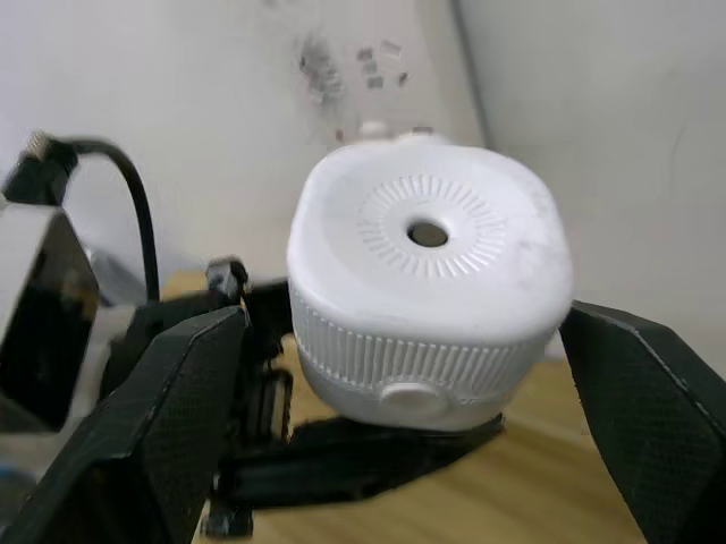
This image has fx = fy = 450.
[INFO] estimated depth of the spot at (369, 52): 22 centimeters
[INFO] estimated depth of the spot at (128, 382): 7 centimeters
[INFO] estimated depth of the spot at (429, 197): 9 centimeters
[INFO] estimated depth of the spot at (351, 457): 11 centimeters
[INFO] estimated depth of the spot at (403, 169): 10 centimeters
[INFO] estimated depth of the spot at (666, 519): 7 centimeters
